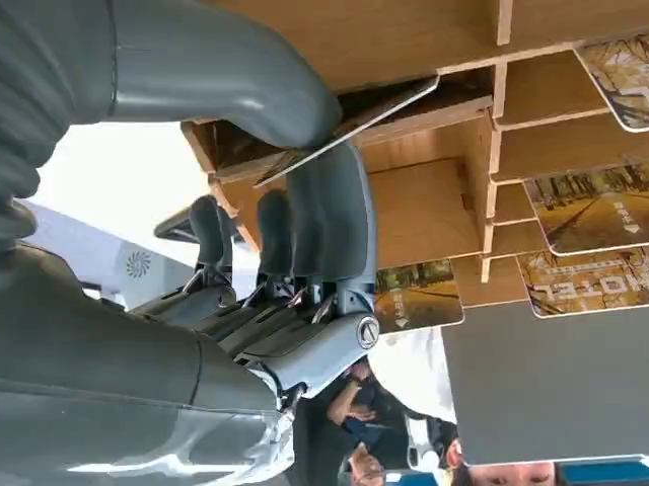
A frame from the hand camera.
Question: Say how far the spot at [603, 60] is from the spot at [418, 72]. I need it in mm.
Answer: 52

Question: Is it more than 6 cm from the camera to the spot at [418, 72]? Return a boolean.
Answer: true

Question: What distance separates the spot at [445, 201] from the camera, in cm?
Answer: 21.8

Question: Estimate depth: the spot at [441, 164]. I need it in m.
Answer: 0.223

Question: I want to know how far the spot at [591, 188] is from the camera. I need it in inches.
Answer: 6.2

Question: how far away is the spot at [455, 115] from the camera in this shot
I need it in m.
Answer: 0.145

